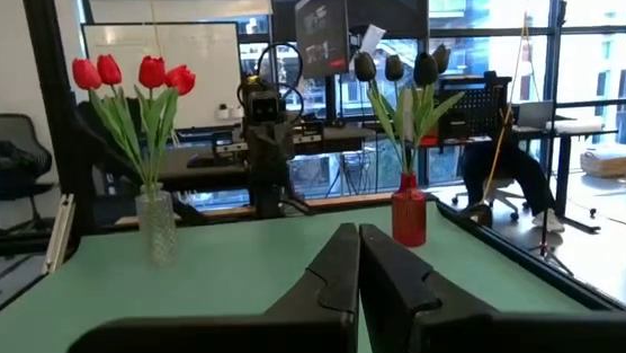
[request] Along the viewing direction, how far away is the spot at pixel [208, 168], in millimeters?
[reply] The depth is 1149 millimeters.
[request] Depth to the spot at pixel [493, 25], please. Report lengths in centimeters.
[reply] 388.9 centimeters, roughly.
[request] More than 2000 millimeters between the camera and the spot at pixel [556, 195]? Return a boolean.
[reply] True
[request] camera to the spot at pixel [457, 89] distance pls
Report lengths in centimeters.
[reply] 237.9 centimeters from the camera.
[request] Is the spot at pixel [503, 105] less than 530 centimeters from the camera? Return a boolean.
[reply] True
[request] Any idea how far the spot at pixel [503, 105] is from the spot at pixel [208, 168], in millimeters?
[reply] They're about 2127 millimeters apart.
